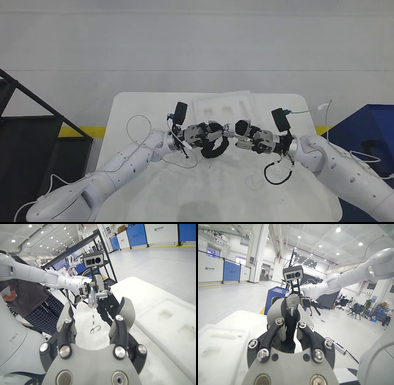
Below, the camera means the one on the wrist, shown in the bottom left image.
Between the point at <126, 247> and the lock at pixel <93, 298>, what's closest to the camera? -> the lock at pixel <93, 298>
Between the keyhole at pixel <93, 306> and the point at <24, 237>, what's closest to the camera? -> the keyhole at pixel <93, 306>
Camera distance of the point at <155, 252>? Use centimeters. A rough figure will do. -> 224 cm
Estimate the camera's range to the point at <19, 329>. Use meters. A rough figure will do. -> 0.30 m
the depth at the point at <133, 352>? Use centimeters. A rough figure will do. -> 7 cm
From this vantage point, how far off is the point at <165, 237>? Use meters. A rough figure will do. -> 2.18 m
